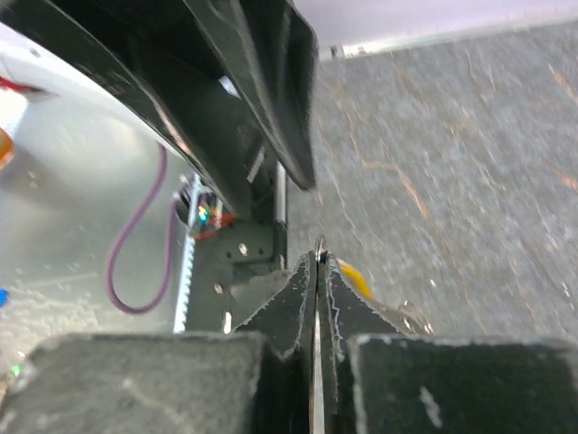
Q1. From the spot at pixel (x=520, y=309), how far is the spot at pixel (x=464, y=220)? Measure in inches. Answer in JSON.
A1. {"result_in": 4.4}

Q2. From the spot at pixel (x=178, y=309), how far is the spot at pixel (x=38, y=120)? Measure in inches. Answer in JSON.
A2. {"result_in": 17.8}

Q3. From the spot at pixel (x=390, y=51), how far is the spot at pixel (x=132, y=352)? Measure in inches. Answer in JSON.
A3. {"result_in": 25.1}

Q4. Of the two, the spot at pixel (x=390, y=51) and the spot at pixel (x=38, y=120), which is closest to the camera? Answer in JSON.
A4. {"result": "spot at pixel (x=390, y=51)"}

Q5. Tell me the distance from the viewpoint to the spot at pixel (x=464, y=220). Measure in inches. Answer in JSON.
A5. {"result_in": 17.4}

